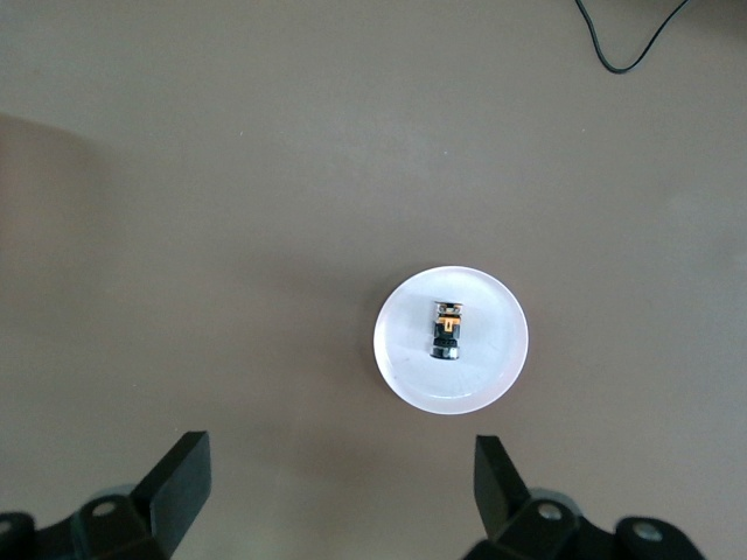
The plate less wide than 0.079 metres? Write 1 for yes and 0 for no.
0

